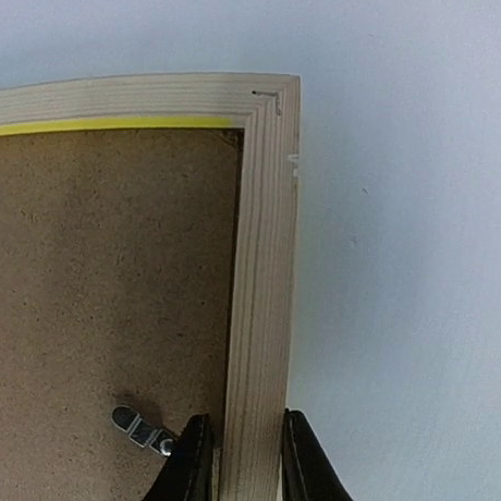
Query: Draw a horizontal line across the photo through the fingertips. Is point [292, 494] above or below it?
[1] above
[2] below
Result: 2
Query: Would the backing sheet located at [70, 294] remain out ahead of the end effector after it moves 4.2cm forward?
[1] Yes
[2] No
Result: 2
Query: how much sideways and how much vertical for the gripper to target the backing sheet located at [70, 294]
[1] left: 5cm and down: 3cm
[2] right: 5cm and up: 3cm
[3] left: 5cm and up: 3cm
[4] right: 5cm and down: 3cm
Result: 3
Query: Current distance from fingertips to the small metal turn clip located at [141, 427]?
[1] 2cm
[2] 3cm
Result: 2
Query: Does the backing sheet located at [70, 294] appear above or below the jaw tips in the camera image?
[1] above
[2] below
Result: 1
